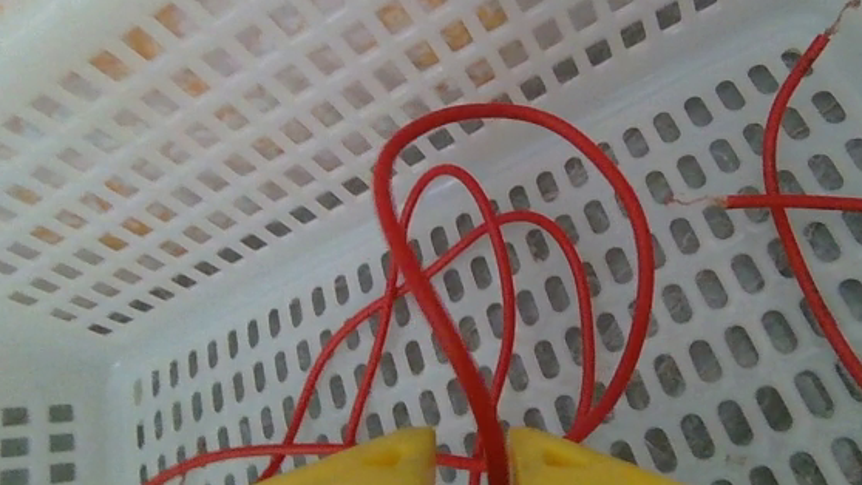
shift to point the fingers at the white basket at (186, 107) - Left 3.0 inches; up 1.3 inches
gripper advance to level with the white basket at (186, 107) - 3.5 inches
